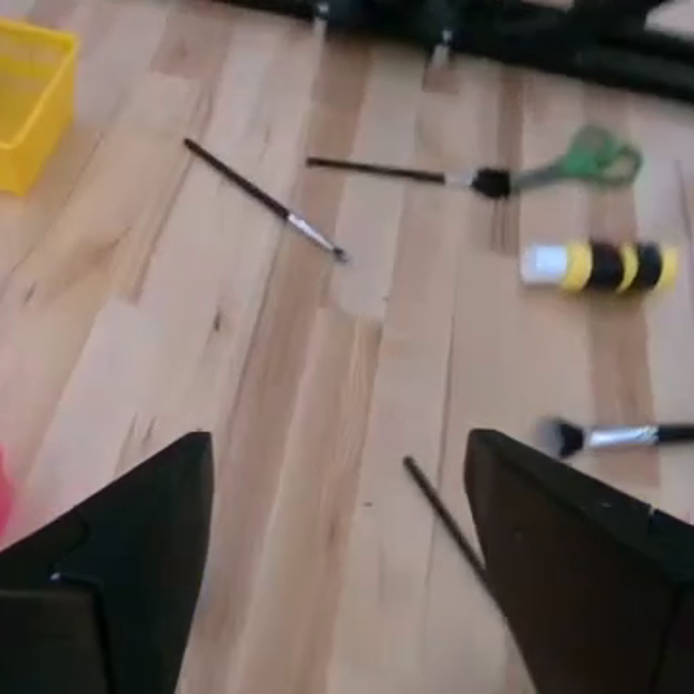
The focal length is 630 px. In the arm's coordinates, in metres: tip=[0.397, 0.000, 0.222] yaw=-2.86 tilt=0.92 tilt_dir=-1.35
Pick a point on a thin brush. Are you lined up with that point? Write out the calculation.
Thin brush: pixel (201, 153)
Where the gripper would land if it went straight down: (282, 648)
Gap right in the image ≈ -0.062 m
Gap up in the image ≈ 0.329 m
Image right, in the arm's axes = (cos(yaw), sin(yaw)) = (cos(-2.86), sin(-2.86)) = (-0.961, -0.278)
Image up, in the arm's axes = (-sin(yaw), cos(yaw)) = (0.278, -0.961)
Move = gap right × image right + gap up × image up = -0.062 × (-0.961, -0.278) + 0.329 × (0.278, -0.961) = (0.151, -0.299) m
Goal = tip + move = (0.397, 0.000) + (0.151, -0.299) = (0.548, -0.299) m
Distance to move = √(0.151² + (-0.299)²) = 0.335 m
Lined up (within 0.02 m)? 0.335 ≥ 0.02, so no
